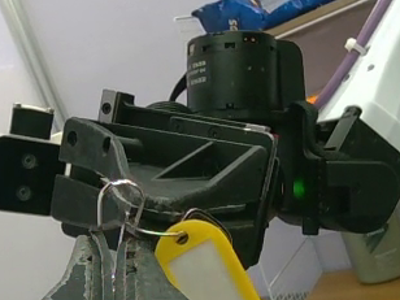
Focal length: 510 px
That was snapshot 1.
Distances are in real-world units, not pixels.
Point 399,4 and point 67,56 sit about 76.3 cm from each other.
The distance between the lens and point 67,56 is 102.1 cm.
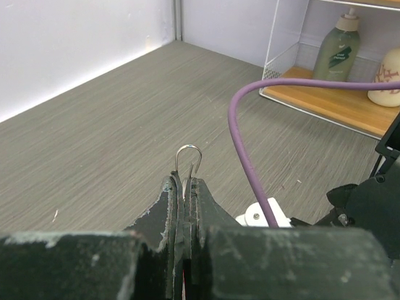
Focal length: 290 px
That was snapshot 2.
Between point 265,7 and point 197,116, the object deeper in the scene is point 265,7.
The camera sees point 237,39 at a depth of 87.3 cm.
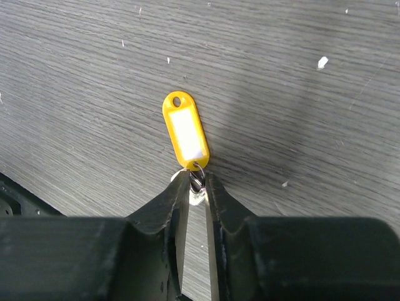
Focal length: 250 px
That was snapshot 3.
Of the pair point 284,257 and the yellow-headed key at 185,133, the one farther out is the yellow-headed key at 185,133.
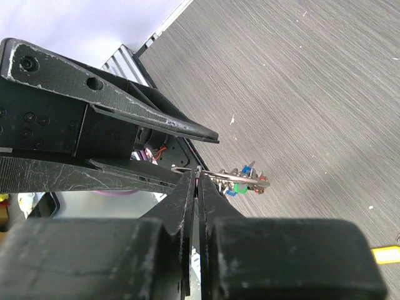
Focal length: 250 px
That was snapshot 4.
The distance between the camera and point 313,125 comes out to 42.8 cm.
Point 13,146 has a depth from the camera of 14.0 cm.
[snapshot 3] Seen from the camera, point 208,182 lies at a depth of 12.8 cm.
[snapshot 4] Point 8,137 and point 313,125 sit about 42.5 cm from each other.
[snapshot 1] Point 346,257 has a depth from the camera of 86.8 cm.
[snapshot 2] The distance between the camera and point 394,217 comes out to 18.5 cm.
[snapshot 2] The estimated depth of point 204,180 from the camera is 51.0 cm.
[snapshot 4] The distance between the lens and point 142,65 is 64.7 cm.
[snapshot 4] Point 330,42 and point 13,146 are 49.1 cm apart.
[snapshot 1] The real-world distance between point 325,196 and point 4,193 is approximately 17.9 cm.
